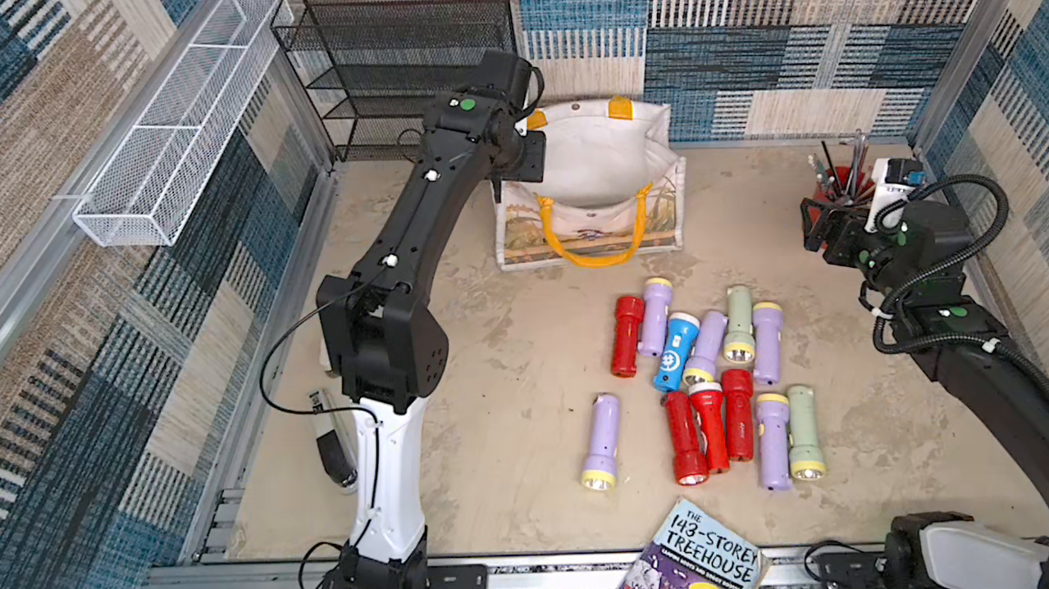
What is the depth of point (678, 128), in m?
1.249
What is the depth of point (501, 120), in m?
0.656
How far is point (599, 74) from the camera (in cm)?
115.0
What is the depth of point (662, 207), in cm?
98.5
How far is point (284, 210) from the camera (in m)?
1.128
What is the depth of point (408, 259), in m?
0.555
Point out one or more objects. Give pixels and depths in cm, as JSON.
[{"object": "purple flashlight", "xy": [774, 419], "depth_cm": 86.2}, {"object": "purple flashlight", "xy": [768, 316], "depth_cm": 95.3}, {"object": "purple flashlight", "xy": [701, 366], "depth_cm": 90.2}, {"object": "blue flashlight", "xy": [680, 342], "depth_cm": 92.6}, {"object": "purple flashlight", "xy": [657, 291], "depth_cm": 98.9}, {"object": "purple flashlight lone", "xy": [605, 404], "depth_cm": 87.8}]
